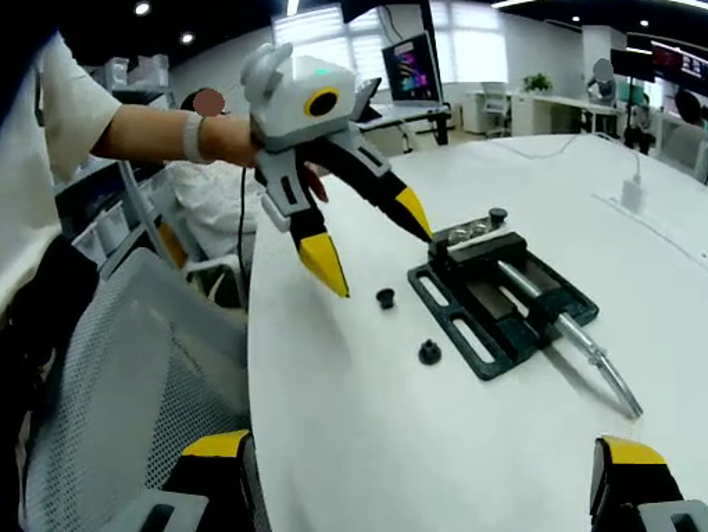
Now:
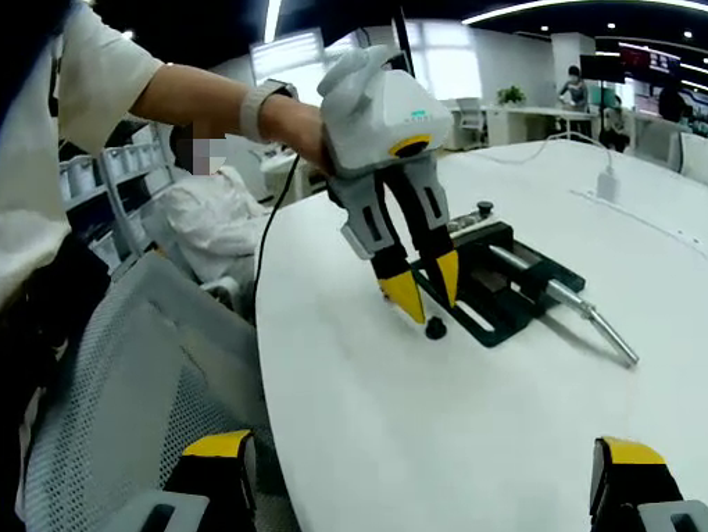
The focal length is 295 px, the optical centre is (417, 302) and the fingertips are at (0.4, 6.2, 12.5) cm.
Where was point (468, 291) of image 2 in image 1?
[469, 309]
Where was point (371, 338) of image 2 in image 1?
[361, 354]
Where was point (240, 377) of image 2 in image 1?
[230, 378]
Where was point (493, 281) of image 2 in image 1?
[498, 303]
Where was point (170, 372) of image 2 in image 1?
[158, 375]
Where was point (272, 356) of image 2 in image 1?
[262, 360]
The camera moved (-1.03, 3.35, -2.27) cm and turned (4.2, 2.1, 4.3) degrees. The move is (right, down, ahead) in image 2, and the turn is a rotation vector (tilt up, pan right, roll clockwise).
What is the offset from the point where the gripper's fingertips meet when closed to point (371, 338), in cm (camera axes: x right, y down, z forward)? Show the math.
Same point in image 1: (361, 354)
Lens distortion: small
Corrected for the turn = (361, 354) rotated by (-4.2, -2.1, -4.3) degrees = (354, 382)
Parallax in y = 382 - 338 = 44 px
Pixels from centre = 382 - 302 = 80 px
Depth = (focal length * move down - pixels from centre * move ahead) / parallax = (295 * 3.35 - 80 * (-2.27)) / 44 = (988.25 - (-181.6)) / 44 = 1169.85 / 44 = 26.6 cm
Right of the camera = (x - centre x) * depth / focal length = (371 - 417) * 26.6 / 295 = -4.1 cm
Down from the camera = (y - centre y) * depth / focal length = (338 - 302) * 26.6 / 295 = 3.2 cm
From the fingertips = (right, down, depth) - fingertips = (-4.1, 3.2, 26.6) - (0.4, 6.2, 12.5) = (-4.5, -3.0, 14.1) cm
Between the fingers? no
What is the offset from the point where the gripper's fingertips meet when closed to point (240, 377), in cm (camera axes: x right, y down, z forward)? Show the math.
Same point in image 1: (230, 378)
Lens distortion: too large to triangulate
Estimated depth ~ 26.0 cm
Right of the camera ~ -18.3 cm
Down from the camera ~ 7.7 cm
From the fingertips = (right, down, depth) - fingertips = (-18.3, 7.7, 26.0) - (0.4, 6.2, 12.5) = (-18.7, 1.5, 13.5) cm
Between the fingers? no
